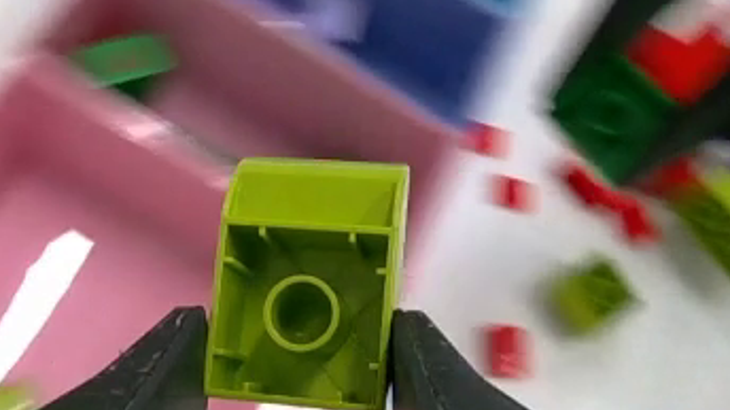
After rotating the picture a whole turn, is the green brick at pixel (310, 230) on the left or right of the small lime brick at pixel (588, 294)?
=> left
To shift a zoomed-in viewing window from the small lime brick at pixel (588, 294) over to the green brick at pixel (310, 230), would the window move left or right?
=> left
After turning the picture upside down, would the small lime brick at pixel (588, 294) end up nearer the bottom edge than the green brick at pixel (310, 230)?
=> no
